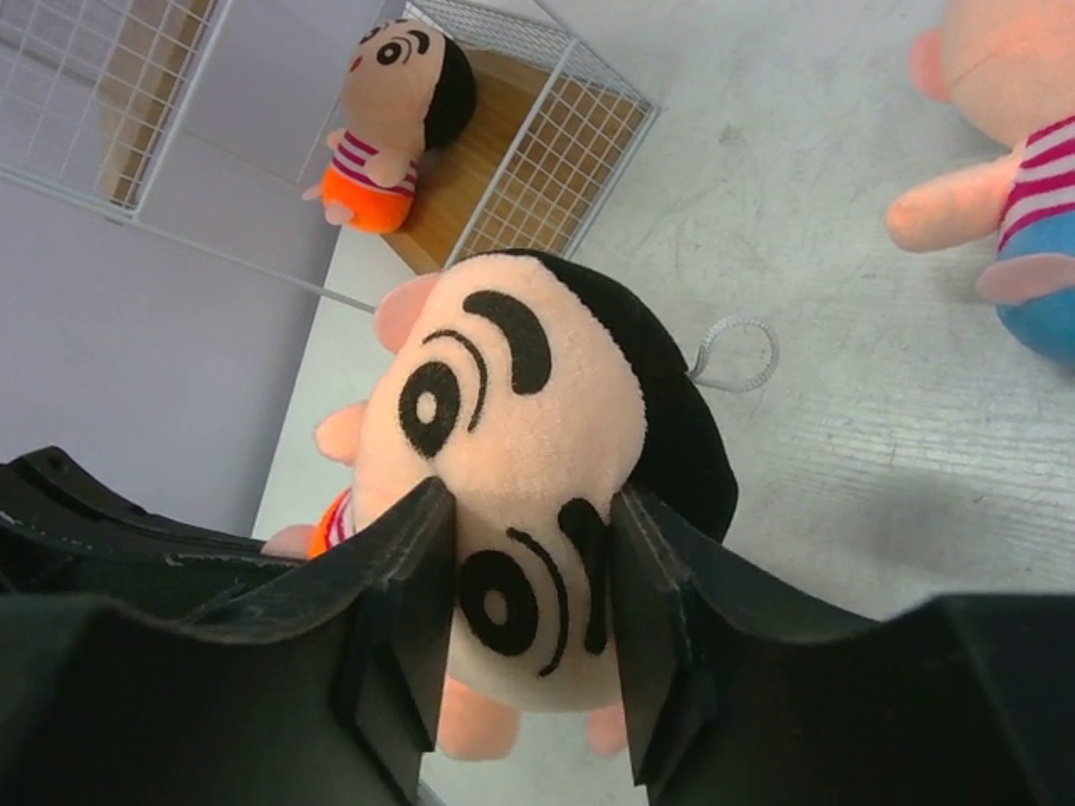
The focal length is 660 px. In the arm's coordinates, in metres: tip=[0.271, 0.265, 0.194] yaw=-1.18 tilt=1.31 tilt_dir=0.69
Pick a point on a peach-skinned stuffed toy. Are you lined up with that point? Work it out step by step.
Peach-skinned stuffed toy: at (998, 59)
Going straight down, the gripper lands at: (865, 544)
Gap right in the picture ≈ 0.090 m
Gap up in the picture ≈ 0.142 m
Picture right, in the arm's axes = (cos(yaw), sin(yaw)) = (cos(-1.18), sin(-1.18)) = (0.381, -0.925)
Picture up, in the arm's axes = (-sin(yaw), cos(yaw)) = (0.925, 0.381)
Move = gap right · picture right + gap up · picture up = 0.090 · (0.381, -0.925) + 0.142 · (0.925, 0.381) = (0.166, -0.029) m
New position = tip + move = (0.271, 0.265) + (0.166, -0.029) = (0.437, 0.236) m
Length of the move = √(0.166² + (-0.029)²) = 0.169 m
Lined up (within 0.02 m)? 0.169 ≥ 0.02, so no
